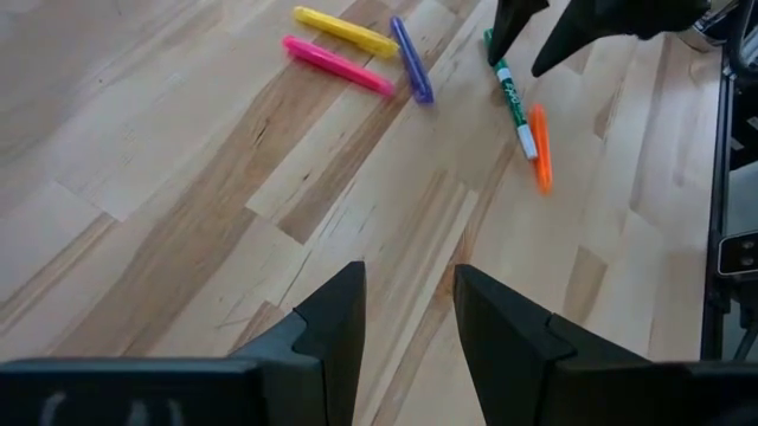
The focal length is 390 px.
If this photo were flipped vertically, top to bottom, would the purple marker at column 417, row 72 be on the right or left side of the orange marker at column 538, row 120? Left
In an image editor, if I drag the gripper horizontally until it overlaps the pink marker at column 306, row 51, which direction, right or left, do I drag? Left
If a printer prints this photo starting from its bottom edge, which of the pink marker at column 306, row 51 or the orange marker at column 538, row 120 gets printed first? The orange marker
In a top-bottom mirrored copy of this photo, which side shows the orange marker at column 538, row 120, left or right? Right
